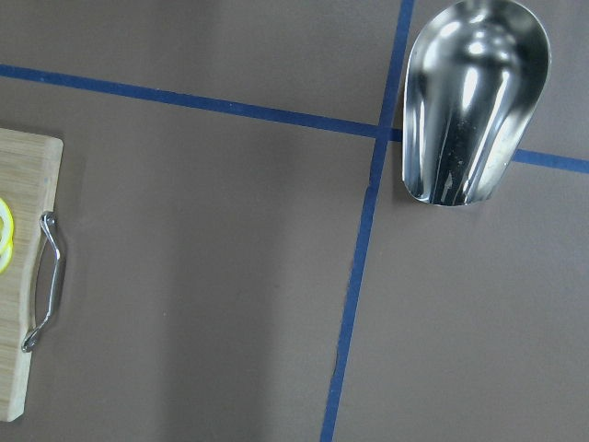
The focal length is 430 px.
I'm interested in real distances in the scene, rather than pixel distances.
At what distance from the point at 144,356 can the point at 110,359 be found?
1.17 inches

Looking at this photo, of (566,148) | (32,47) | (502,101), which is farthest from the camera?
(32,47)

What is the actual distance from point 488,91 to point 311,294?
0.203 metres

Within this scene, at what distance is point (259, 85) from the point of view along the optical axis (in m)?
0.346

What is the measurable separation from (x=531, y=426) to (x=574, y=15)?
12.93 inches

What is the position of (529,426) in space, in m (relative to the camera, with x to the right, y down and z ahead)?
(0.190, 0.168, 0.344)

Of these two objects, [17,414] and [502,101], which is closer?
[502,101]

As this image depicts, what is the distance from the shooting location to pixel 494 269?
0.341m

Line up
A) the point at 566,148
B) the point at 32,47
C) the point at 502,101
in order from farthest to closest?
the point at 32,47
the point at 566,148
the point at 502,101

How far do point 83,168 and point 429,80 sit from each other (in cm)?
28.6

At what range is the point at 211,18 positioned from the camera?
34.6 centimetres

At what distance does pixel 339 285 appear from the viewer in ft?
1.142

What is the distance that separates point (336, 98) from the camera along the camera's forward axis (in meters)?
0.343

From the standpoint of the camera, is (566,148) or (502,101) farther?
(566,148)

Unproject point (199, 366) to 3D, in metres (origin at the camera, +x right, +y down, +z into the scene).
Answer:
(-0.081, 0.123, 0.357)

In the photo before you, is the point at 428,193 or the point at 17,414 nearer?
the point at 428,193

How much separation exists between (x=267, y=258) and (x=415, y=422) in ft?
0.594

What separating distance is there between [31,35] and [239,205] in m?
0.227

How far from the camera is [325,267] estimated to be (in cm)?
34.8

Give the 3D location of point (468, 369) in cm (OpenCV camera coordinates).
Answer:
(14.0, 12.2, 34.5)

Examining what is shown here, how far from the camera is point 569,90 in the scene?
332 millimetres

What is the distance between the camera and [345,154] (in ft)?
1.130

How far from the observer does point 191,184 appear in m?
0.352
